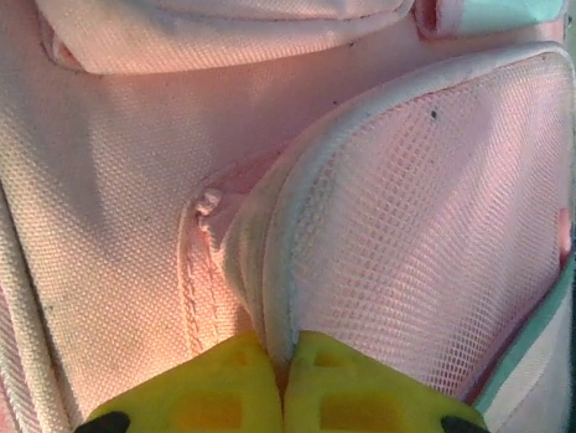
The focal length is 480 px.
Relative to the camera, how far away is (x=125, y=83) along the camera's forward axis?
0.326ft

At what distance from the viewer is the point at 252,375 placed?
0.246 ft

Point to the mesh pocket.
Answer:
(436, 223)

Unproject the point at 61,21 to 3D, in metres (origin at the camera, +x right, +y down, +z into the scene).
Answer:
(-0.041, -0.035, 0.084)

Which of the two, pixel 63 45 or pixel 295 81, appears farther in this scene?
pixel 295 81

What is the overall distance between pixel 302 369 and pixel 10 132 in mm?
67

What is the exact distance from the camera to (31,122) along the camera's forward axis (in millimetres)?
88

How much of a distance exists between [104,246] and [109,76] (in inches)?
1.39

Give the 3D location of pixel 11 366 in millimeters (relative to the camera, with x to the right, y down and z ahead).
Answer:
(-55, 30, 96)

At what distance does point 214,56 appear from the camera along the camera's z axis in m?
0.099

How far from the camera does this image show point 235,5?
9.8 centimetres

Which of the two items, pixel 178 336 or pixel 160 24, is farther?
pixel 178 336

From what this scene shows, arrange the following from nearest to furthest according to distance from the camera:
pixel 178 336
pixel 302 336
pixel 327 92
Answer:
pixel 302 336 < pixel 178 336 < pixel 327 92

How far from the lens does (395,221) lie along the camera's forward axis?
0.120 m

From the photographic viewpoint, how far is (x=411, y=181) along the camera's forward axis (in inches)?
4.86

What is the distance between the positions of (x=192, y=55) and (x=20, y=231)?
4.8 centimetres

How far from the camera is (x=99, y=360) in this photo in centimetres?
10.4

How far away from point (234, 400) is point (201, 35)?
0.068 m
